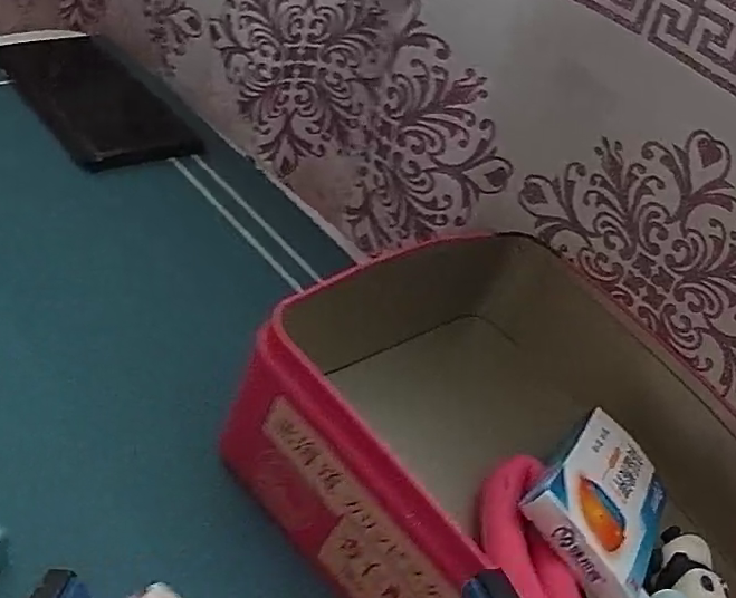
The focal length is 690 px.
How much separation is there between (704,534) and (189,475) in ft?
0.814

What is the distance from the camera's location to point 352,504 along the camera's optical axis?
192 millimetres

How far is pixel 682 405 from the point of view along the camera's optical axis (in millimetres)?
300

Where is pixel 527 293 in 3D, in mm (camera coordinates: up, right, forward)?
(4, 81, 342)

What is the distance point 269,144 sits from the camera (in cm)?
39.9

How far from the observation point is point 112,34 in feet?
1.596

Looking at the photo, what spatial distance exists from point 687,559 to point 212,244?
257 millimetres

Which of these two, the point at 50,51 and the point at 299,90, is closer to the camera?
the point at 299,90

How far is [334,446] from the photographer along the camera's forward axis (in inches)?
7.59

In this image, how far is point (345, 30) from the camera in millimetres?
363

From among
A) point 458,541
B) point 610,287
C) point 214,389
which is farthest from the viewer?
point 610,287

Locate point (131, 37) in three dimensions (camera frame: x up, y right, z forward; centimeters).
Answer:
(20.5, -17.2, 47.5)

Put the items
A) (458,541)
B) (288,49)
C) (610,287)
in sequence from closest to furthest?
(458,541), (610,287), (288,49)

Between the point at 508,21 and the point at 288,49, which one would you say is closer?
the point at 508,21

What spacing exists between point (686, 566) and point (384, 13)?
0.298 meters

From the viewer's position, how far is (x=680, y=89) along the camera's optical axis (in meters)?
0.252

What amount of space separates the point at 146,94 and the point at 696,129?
0.320 meters

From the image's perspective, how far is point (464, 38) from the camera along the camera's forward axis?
0.901 feet

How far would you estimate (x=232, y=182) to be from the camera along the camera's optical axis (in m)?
0.377

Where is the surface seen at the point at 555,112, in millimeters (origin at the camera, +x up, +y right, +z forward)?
(87, 87, 299)

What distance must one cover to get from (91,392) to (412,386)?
137 millimetres

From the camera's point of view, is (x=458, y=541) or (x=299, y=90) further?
(x=299, y=90)

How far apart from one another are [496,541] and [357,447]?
0.078m
